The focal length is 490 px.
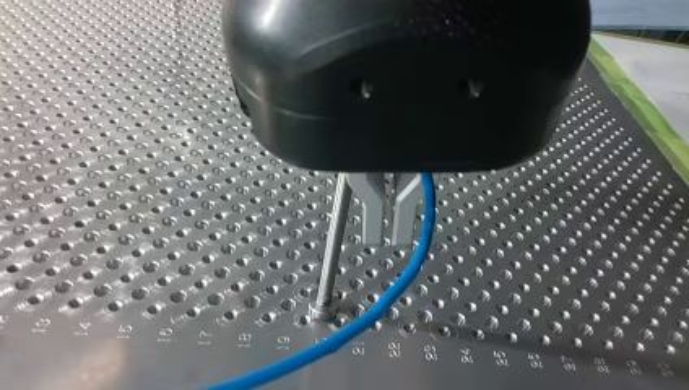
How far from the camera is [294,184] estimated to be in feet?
1.198

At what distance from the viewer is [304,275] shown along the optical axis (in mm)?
298

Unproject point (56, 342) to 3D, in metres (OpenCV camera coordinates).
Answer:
(-0.143, 0.064, 0.240)

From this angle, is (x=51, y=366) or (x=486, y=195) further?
(x=486, y=195)

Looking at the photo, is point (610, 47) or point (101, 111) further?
point (610, 47)

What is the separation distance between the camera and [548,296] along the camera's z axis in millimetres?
316

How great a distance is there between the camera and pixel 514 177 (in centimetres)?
41.7

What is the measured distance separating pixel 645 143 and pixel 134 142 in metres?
0.485

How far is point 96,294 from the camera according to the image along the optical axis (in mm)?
268

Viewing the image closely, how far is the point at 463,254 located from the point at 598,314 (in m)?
0.089

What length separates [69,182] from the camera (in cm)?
33.3

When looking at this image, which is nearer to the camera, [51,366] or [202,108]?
[51,366]

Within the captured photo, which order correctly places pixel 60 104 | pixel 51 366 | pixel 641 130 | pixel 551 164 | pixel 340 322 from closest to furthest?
pixel 51 366, pixel 340 322, pixel 60 104, pixel 551 164, pixel 641 130

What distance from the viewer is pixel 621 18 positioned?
836 mm

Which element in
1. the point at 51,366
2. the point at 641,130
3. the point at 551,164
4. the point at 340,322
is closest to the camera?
the point at 51,366

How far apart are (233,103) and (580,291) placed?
0.319 meters

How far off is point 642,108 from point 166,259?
0.550 meters

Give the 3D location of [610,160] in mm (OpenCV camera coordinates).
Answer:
(245, -47, 468)

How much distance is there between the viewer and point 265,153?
392 millimetres

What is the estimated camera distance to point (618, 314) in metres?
0.313

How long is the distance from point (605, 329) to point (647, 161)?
0.815 ft

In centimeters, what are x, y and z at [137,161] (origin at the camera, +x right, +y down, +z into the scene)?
(-15.5, -3.5, 36.1)

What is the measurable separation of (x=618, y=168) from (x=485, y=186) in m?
0.151
